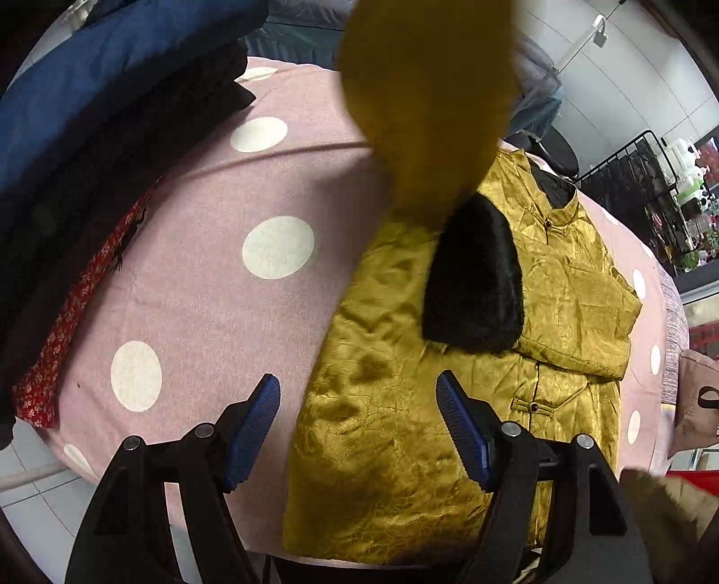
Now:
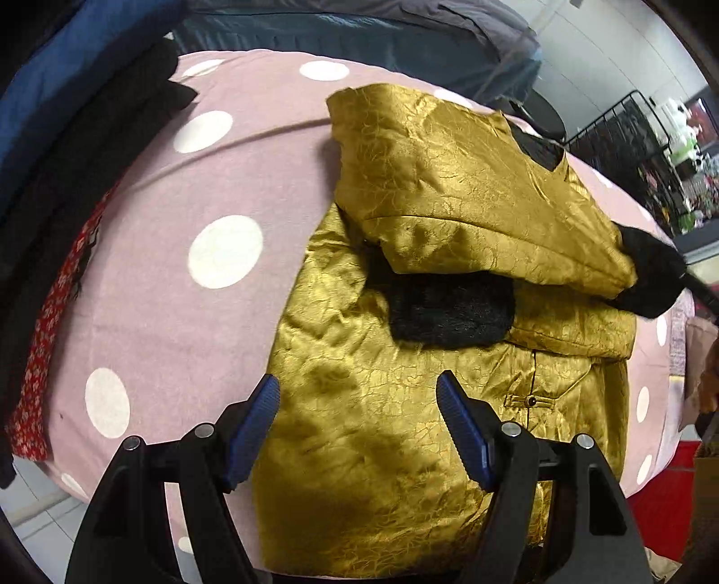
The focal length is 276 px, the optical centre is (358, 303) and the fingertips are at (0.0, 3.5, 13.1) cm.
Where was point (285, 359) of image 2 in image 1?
[338, 347]
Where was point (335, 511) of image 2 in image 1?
[361, 491]
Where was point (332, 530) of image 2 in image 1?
[356, 511]
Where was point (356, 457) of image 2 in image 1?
[387, 440]
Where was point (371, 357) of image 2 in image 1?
[405, 352]
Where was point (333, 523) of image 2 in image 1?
[358, 503]
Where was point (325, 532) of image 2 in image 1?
[349, 513]
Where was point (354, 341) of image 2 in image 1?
[396, 337]
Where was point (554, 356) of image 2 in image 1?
[555, 369]
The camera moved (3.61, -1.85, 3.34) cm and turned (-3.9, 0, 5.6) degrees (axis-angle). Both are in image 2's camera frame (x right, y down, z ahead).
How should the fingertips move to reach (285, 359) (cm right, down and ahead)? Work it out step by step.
In image 1: (338, 347)
Lens distortion: small
With the camera's turn undone = (338, 347) rotated by (3.9, 0, -5.6) degrees = (342, 330)
Parallax in x = 342 - 285 = 57 px
Pixels from centre = 342 - 358 = -16 px
Depth = (focal length * move right - pixels from centre * move ahead) / parallax = (276 * 3.61 - (-16) * 3.34) / 57 = (996.36 - (-53.44)) / 57 = 1049.8 / 57 = 18.4 cm
Right of the camera: about -5.1 cm
Down from the camera: about 3.9 cm
Offset = (right, down, depth) - fingertips = (-5.1, 3.9, 18.4) - (0.0, 3.5, 13.1) = (-5.1, 0.4, 5.3) cm
Is that point where the fingertips would close? no
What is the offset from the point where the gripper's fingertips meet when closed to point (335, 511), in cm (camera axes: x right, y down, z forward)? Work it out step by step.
In image 1: (361, 491)
Lens distortion: too large to triangulate
Estimated depth: about 17.3 cm
Right of the camera: about -1.9 cm
Down from the camera: about 16.5 cm
Offset = (right, down, depth) - fingertips = (-1.9, 16.5, 17.3) - (0.0, 3.5, 13.1) = (-1.9, 13.0, 4.2) cm
Is that point where the fingertips would close? no
